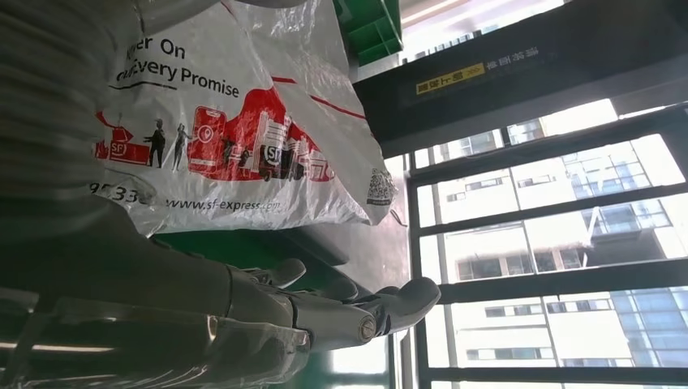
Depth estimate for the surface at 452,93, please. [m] 0.437 metres
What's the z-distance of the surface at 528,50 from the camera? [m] 0.407 metres
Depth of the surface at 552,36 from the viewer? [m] 0.397 metres
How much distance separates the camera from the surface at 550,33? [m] 0.400 metres
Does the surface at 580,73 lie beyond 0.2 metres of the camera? Yes
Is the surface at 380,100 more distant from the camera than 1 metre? No
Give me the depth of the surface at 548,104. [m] 0.382 metres
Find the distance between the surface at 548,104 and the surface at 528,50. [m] 0.075 metres
